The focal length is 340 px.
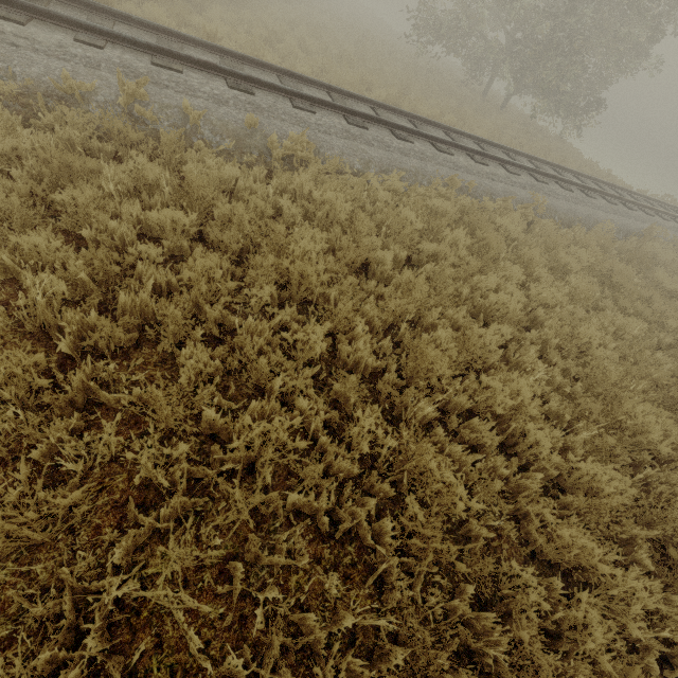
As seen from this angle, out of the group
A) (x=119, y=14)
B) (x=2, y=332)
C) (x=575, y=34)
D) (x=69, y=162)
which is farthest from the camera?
(x=575, y=34)

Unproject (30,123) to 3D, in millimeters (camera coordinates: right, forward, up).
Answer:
(-4519, 4961, 3155)

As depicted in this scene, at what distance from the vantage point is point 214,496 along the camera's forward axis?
109 inches

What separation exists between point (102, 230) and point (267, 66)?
7.21 meters

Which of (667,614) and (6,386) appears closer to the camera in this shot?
(6,386)

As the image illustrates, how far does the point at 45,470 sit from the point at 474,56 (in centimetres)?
2809

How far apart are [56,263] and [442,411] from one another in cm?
457

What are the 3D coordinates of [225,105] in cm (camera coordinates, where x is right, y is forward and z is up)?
(-225, 671, 462)

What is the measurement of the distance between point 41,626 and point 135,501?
76 cm

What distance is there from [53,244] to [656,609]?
689 centimetres

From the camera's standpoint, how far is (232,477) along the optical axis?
2.91 meters

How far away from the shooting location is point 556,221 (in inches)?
404

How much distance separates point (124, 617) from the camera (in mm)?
2072

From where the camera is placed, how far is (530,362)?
4941 millimetres

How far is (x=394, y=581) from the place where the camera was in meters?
2.65

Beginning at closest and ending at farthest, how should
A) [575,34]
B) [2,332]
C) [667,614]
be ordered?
[2,332] < [667,614] < [575,34]

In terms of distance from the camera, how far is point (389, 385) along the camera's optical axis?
4.00 m

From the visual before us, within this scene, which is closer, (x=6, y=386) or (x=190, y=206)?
(x=6, y=386)

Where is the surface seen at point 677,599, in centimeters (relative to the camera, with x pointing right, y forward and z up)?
(330, 331, -254)

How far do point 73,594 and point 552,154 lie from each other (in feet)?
74.2

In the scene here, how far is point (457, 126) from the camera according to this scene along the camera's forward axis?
13734 millimetres

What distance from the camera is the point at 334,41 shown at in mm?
17500

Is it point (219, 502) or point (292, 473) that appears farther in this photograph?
point (292, 473)
